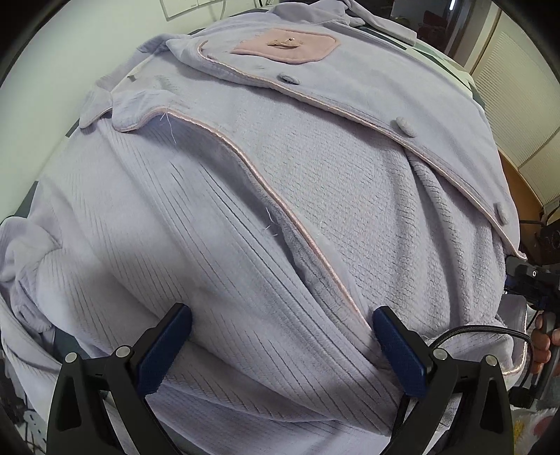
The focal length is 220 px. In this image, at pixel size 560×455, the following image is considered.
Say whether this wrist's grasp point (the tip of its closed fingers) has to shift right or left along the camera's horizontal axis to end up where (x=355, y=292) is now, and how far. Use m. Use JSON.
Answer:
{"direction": "right", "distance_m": 0.039}

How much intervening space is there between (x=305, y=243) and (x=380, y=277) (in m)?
0.050

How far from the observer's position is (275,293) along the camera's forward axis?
0.319 ft

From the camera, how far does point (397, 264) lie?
0.114 metres

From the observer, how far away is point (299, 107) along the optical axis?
0.158 meters

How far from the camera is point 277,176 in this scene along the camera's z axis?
5.23 inches

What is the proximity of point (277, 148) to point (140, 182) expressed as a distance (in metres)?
0.100

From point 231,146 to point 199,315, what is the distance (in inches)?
3.73

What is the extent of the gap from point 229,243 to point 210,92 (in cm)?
16.8

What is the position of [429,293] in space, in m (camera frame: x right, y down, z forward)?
(0.093, 0.032, 0.107)

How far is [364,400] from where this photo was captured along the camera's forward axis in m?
0.080

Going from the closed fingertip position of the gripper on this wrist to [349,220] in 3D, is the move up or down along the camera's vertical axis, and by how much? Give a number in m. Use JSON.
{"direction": "up", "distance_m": 0.047}

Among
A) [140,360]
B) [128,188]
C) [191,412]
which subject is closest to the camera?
[140,360]

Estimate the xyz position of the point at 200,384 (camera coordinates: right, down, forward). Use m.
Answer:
(-0.039, 0.071, 0.084)

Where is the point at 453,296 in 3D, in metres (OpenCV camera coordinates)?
(0.115, 0.037, 0.105)

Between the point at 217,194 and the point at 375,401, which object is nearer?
the point at 375,401

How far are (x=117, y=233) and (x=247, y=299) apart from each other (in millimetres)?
95

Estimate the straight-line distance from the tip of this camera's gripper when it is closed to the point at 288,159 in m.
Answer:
0.091

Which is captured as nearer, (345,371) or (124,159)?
(345,371)

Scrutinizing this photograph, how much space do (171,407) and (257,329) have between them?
0.237ft

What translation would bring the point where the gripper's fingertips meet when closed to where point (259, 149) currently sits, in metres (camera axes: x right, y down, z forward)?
(-0.014, -0.098, 0.009)

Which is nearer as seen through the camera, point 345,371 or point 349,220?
point 345,371

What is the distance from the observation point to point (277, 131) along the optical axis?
0.147m

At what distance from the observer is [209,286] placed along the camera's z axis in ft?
0.340

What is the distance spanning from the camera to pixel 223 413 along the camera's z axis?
0.085m

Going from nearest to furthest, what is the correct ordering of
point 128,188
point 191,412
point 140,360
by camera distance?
point 140,360, point 191,412, point 128,188

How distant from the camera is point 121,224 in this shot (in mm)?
112
